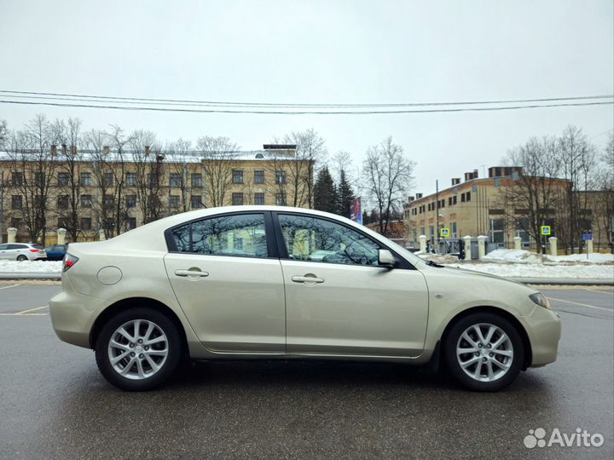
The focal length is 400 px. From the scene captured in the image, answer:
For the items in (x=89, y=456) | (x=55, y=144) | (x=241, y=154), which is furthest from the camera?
(x=241, y=154)

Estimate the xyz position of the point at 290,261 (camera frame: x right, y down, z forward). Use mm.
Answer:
(-149, 287, 3594)

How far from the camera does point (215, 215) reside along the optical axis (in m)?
3.85

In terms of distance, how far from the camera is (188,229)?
3.78 m

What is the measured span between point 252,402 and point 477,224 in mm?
65334

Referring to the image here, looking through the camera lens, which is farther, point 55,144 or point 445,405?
point 55,144

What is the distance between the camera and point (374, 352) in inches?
137

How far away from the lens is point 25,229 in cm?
5138

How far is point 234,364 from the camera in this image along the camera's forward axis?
4.43 meters

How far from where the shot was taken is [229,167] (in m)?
49.7

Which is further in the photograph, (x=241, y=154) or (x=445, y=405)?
(x=241, y=154)

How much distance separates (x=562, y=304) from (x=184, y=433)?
33.9ft

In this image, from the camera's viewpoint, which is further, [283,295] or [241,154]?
[241,154]

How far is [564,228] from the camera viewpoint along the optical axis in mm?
49406

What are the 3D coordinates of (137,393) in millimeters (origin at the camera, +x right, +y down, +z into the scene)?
(-1462, 1410, 3453)

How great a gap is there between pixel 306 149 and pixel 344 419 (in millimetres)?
43371

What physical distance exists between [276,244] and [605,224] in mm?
58499

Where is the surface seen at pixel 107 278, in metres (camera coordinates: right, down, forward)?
(-1.76, 0.43, 3.53)

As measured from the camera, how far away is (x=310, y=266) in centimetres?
356

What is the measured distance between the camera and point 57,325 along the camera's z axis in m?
3.57

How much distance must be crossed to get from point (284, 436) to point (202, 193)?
165 feet

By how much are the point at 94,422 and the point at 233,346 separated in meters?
1.14

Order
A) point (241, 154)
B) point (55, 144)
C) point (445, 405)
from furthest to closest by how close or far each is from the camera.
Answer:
point (241, 154)
point (55, 144)
point (445, 405)
